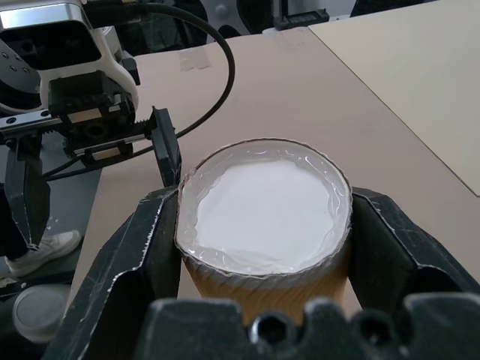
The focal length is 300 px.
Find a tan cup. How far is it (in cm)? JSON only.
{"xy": [283, 292], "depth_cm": 7.4}
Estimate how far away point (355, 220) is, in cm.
8.6
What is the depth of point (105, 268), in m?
0.061
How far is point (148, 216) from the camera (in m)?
0.076
